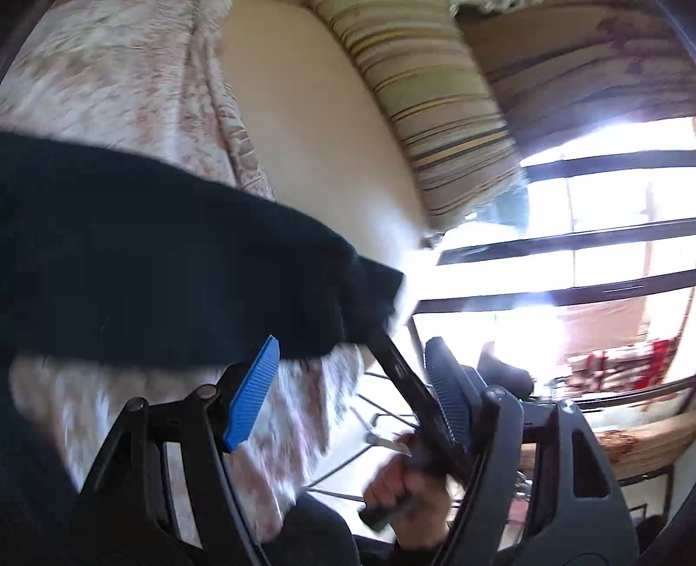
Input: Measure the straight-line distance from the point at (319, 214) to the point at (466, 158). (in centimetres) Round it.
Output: 32
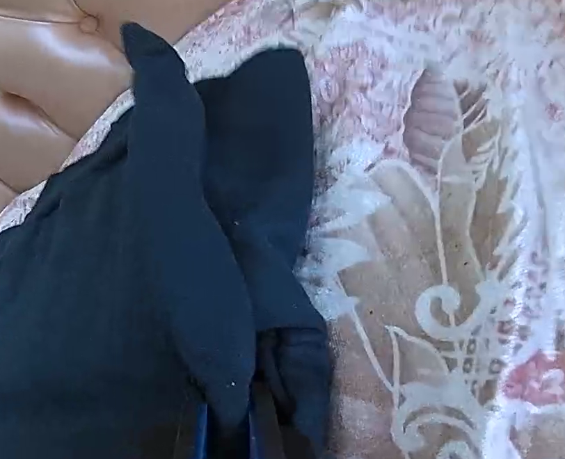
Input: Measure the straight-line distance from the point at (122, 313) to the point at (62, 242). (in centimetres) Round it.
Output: 9
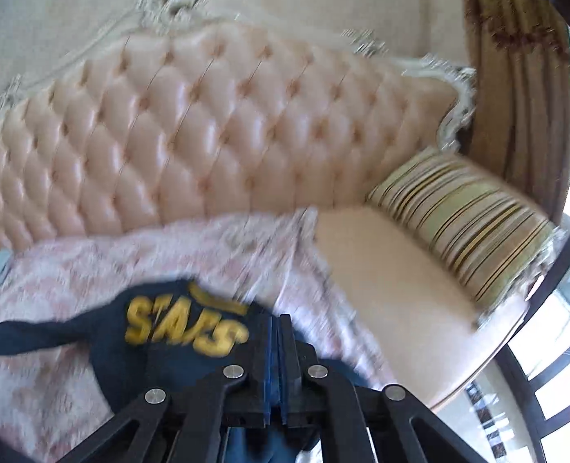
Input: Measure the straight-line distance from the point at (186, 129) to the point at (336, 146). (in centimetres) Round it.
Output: 42
